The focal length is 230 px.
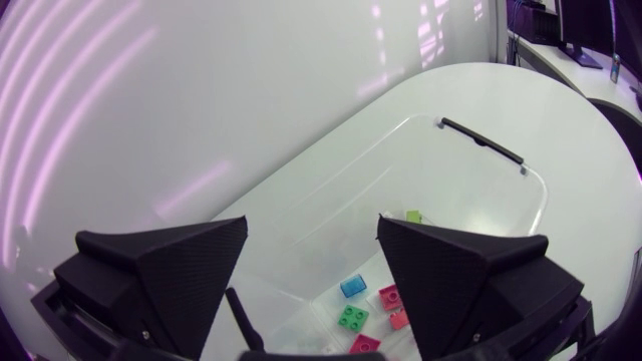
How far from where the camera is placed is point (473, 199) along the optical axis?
1.038 ft

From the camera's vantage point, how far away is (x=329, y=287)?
0.305 m

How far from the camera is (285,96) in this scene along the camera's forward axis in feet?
1.555

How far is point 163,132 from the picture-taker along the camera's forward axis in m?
0.358

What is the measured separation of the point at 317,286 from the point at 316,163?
27.3 centimetres

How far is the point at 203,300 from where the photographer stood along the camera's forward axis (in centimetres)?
6.3

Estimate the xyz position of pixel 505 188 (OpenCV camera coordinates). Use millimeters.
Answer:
(351, 44, 300)

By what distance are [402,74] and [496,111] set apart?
32.4 cm

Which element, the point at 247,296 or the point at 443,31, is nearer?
the point at 247,296

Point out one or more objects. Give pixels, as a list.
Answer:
- clear plastic container [531, 186]

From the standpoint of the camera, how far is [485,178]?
0.330 metres

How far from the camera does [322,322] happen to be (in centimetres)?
26.9

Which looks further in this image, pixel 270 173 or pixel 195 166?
pixel 270 173

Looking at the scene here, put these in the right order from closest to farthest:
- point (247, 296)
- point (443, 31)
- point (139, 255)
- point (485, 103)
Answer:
point (139, 255)
point (247, 296)
point (485, 103)
point (443, 31)

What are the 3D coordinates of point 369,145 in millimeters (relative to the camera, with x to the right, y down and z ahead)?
(128, -39, 490)

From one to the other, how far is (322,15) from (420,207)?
1.433ft

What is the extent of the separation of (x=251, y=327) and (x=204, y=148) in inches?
14.46

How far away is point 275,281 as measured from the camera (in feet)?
0.757
